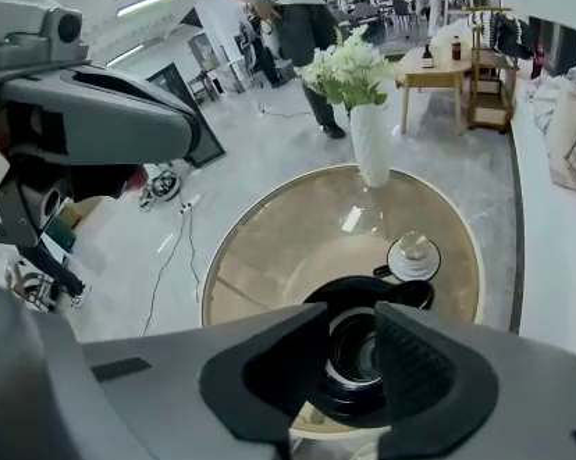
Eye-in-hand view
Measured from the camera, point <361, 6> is 2.54 m away.
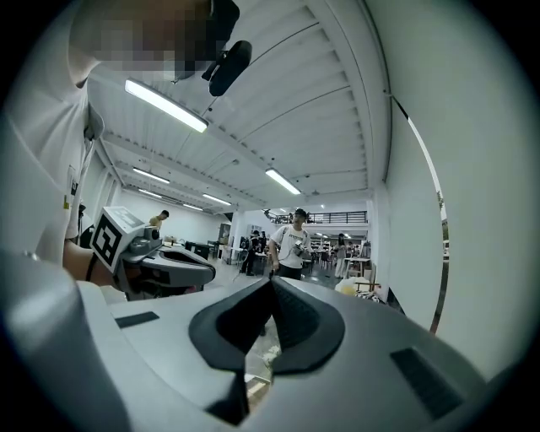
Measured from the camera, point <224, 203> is 4.86 m away.
